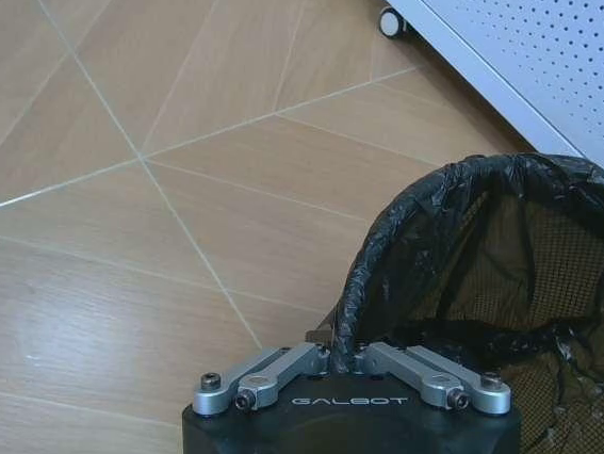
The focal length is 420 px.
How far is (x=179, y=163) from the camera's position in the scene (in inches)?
20.92

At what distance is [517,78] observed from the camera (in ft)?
2.003

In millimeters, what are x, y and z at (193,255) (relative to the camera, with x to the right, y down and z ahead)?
(-122, 31, 472)

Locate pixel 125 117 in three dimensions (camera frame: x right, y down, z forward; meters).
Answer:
(-0.227, -0.140, 0.547)

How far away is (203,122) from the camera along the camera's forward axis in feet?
1.892

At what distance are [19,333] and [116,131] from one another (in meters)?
0.262

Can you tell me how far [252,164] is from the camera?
0.560m

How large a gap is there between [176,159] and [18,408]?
1.016 feet

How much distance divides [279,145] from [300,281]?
20.6 cm

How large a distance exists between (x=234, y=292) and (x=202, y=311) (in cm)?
4.0

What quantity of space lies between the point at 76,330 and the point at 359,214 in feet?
1.157

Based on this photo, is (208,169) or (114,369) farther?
(208,169)

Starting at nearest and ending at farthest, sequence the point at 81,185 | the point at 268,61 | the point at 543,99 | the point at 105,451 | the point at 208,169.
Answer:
the point at 105,451, the point at 81,185, the point at 208,169, the point at 543,99, the point at 268,61

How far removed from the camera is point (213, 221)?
19.73 inches

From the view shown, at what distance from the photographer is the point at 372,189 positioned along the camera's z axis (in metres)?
0.589

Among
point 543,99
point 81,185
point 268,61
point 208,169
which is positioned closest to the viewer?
point 81,185

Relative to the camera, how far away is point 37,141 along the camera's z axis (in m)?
0.498

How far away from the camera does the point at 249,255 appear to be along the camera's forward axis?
48.9 cm

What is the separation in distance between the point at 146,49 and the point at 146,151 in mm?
190

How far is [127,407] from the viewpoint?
1.248 ft

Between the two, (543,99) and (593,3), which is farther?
(543,99)

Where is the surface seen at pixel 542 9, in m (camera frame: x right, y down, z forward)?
(0.319, -0.289, 0.549)

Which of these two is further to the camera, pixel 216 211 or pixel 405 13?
pixel 405 13
